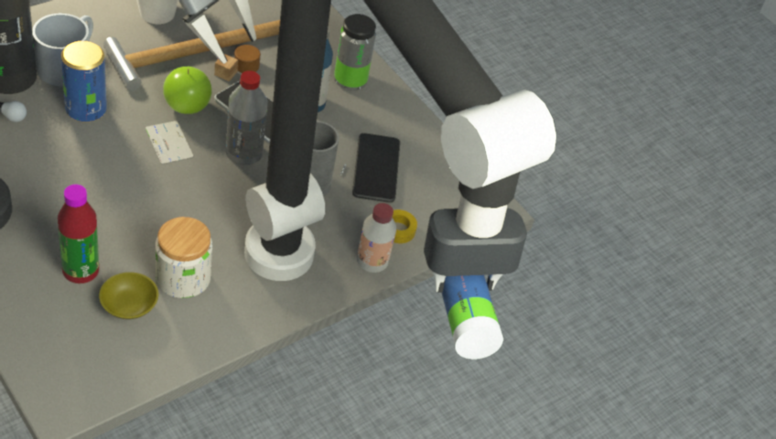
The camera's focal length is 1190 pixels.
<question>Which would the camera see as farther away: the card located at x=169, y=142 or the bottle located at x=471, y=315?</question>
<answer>The card is the farther one.</answer>
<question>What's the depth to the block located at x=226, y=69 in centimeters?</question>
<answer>203 centimeters, roughly.</answer>
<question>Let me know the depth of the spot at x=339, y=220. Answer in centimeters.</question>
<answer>Estimated at 188 centimeters.</answer>
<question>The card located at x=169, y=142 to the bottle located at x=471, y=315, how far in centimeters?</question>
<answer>Around 80 centimeters.</answer>
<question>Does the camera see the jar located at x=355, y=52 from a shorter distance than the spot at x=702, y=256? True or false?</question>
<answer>True</answer>
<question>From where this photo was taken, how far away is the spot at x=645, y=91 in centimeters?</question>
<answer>About 336 centimeters.</answer>
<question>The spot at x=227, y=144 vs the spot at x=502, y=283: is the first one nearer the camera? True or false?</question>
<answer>True</answer>
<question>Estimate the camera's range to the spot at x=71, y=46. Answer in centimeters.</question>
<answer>Estimated at 187 centimeters.</answer>
